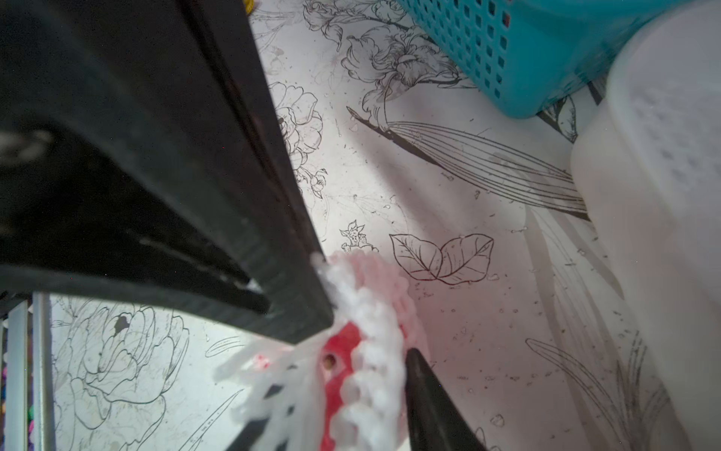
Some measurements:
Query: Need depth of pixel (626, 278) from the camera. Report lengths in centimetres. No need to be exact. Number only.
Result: 13
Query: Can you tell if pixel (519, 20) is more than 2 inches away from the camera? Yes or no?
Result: yes
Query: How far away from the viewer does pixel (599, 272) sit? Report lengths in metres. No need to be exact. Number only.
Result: 0.14
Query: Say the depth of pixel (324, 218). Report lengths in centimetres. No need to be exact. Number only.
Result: 20
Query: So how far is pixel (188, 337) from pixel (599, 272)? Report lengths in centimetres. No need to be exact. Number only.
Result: 28
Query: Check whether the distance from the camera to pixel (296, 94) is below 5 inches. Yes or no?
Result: no
